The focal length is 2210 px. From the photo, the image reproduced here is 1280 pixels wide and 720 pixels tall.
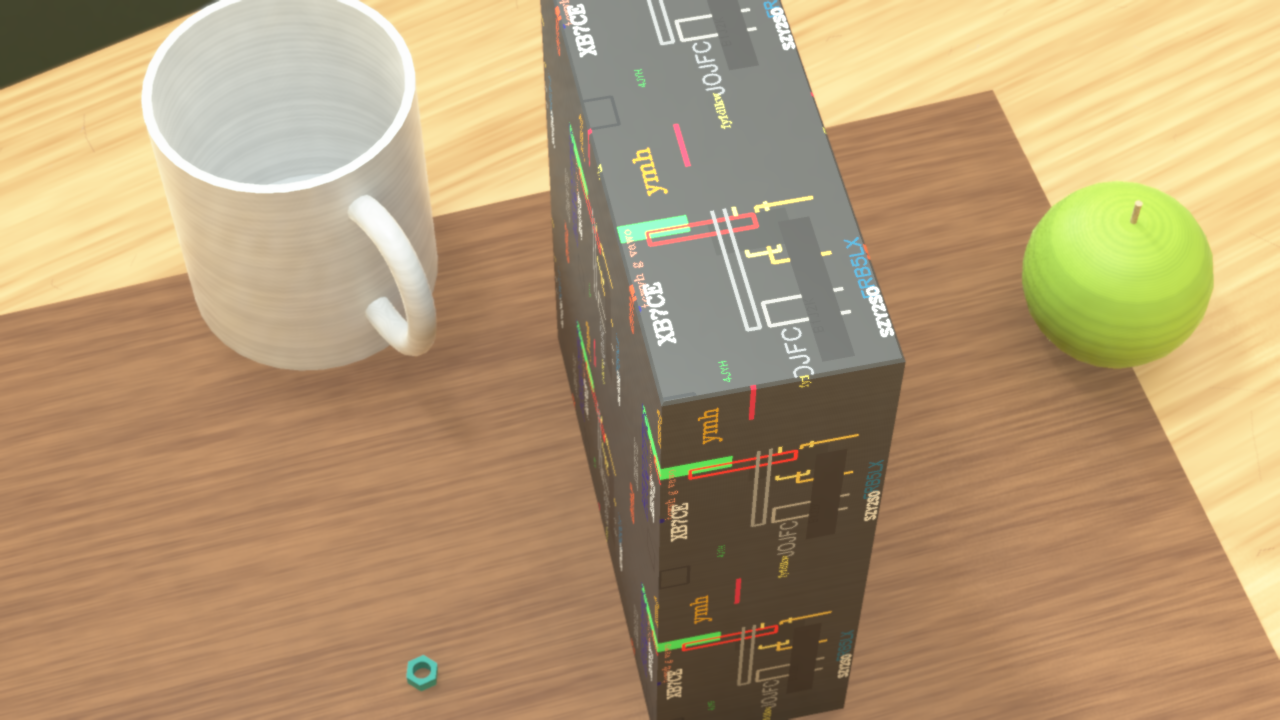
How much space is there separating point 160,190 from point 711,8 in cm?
30.7

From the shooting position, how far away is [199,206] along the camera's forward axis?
736mm

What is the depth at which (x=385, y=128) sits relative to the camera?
0.810 metres

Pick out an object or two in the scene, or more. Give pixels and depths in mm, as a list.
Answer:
- mug (288, 127): 824 mm

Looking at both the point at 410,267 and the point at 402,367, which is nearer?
the point at 410,267

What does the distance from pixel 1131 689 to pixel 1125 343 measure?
0.120 metres

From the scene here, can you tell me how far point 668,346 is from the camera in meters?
0.561

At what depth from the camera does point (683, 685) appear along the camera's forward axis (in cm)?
68.6

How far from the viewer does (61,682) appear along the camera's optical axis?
733mm

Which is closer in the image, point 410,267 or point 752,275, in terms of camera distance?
point 752,275

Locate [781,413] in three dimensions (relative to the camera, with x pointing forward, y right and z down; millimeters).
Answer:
(567, 36, 14)

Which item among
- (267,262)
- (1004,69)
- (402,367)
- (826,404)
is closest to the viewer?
(826,404)

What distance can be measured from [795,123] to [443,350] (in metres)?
0.243

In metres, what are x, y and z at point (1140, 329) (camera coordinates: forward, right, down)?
(0.762, 0.172, -0.010)

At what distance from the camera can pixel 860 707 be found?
728 millimetres

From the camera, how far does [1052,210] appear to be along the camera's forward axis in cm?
78.5

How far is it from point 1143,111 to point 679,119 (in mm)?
333

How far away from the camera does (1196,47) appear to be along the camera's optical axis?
894 millimetres
